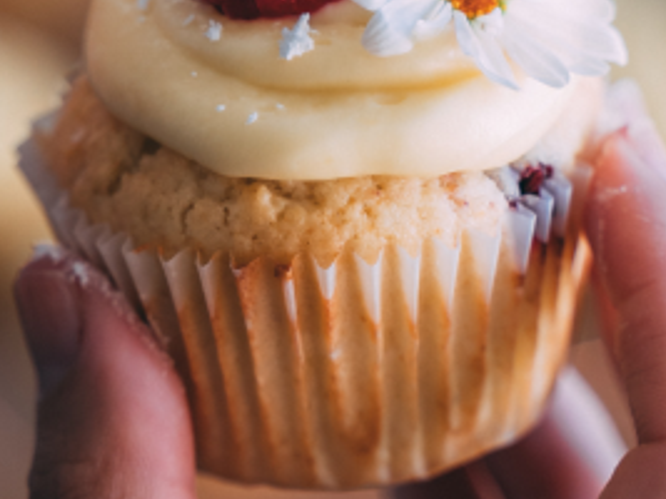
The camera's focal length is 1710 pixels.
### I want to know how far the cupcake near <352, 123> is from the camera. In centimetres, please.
18.9 centimetres.

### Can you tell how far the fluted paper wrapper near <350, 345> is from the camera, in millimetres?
That's 207 millimetres.

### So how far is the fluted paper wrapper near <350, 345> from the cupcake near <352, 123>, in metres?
My estimate is 0.032 metres.

